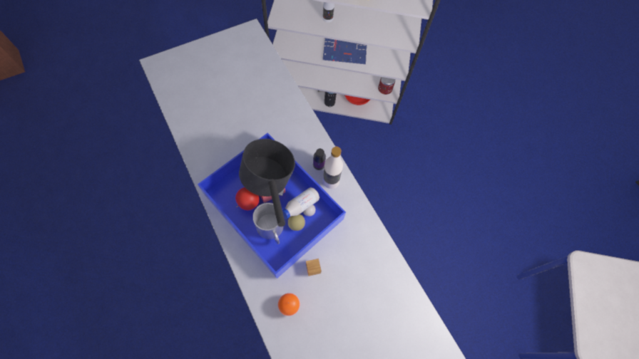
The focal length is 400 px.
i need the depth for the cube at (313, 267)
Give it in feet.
Roughly 4.1 feet
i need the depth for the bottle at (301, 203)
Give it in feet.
Roughly 4.1 feet
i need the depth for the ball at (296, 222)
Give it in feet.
Roughly 4.2 feet
